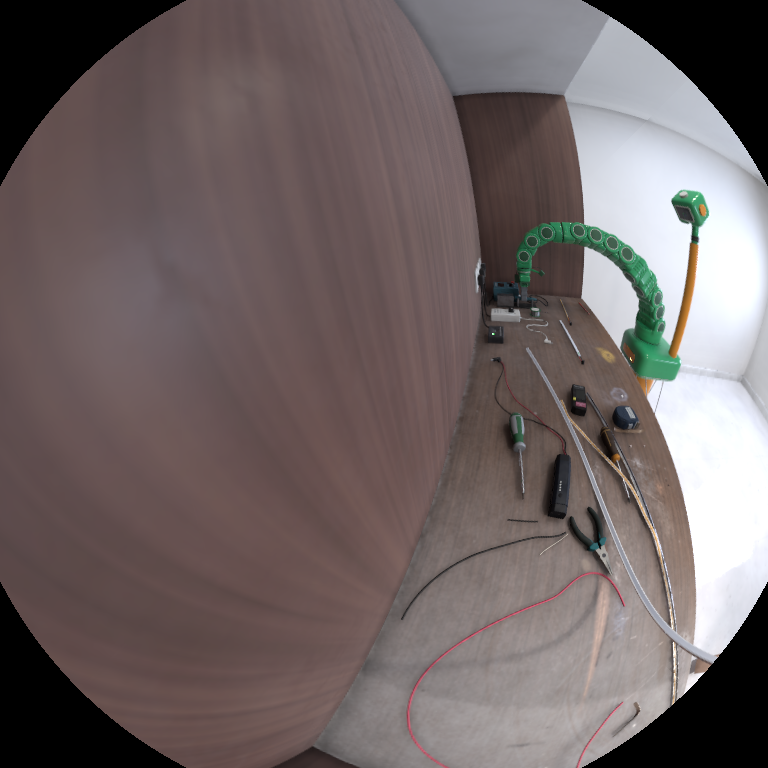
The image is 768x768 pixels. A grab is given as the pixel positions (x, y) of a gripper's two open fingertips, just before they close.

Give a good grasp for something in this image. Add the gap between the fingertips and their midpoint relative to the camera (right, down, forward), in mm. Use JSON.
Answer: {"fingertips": [[546, 485], [572, 488]], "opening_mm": 57, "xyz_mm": [345, 202, 402]}

